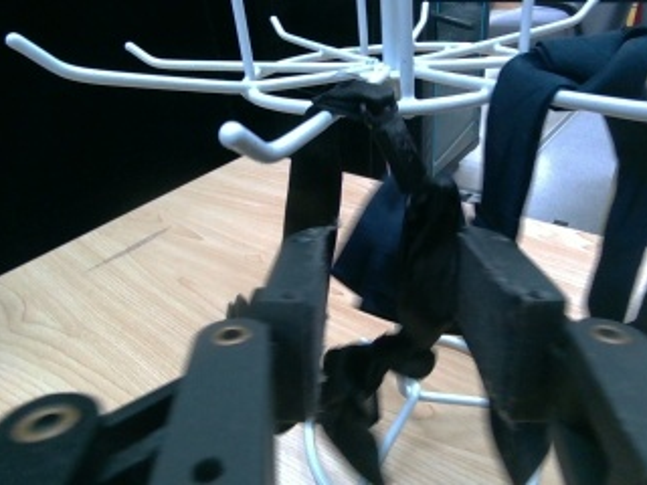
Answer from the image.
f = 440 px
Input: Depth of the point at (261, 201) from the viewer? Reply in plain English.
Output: In this image, the depth of the point at (261, 201) is roughly 51.4 centimetres.
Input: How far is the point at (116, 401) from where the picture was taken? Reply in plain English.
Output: The point at (116, 401) lies at roughly 30.3 centimetres from the camera.
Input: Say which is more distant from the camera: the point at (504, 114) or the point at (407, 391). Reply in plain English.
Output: Of the point at (504, 114) and the point at (407, 391), the one sitting further away is the point at (407, 391).
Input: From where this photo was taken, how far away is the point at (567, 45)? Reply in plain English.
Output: The distance from the camera to the point at (567, 45) is 9.9 centimetres.
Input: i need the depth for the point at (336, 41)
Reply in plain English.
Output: The point at (336, 41) is at a depth of 127.2 centimetres.
